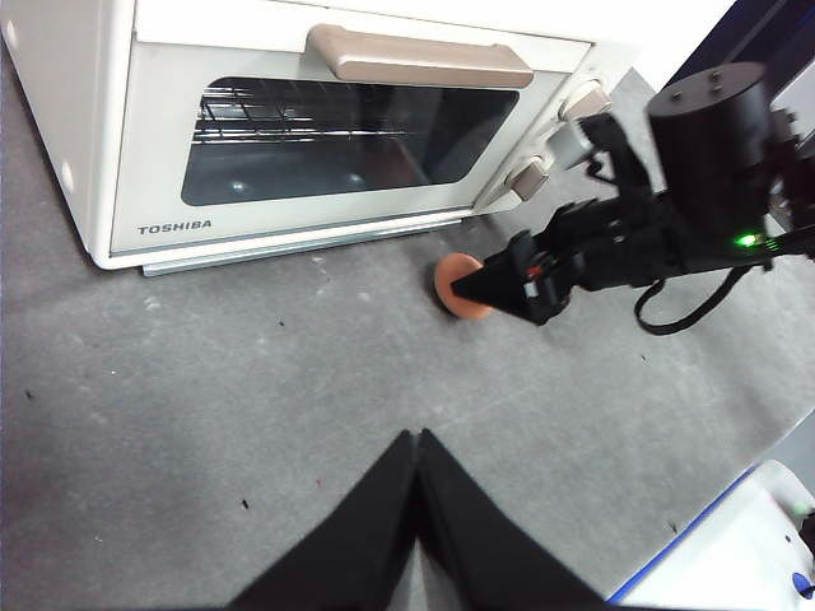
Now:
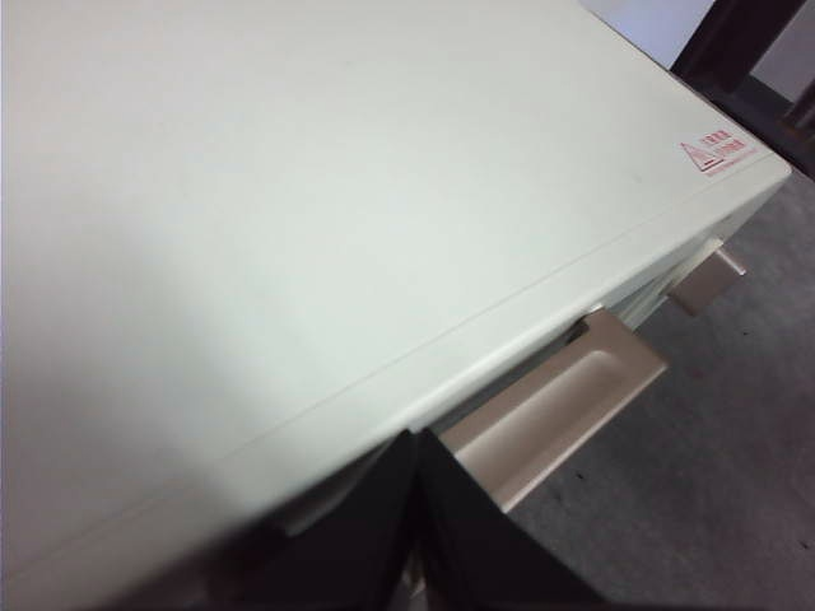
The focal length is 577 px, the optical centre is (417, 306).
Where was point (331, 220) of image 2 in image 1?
out of view
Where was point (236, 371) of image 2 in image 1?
out of view
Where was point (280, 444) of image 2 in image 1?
out of view
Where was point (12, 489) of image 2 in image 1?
out of view
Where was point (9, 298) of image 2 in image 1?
out of view
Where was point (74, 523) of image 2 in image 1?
out of view
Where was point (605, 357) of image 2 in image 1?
[502, 55]
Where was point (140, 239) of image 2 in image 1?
out of view
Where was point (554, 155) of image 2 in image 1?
out of view
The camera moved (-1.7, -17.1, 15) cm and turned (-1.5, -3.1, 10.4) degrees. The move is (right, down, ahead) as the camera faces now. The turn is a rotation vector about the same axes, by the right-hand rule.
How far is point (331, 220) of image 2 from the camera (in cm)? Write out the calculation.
Same point in image 1: out of view, so can't triangulate
Depth by eye ≈ 14.8 cm
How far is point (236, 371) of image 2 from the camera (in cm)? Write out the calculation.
Same point in image 1: out of view, so can't triangulate
Depth by eye ≈ 11.7 cm
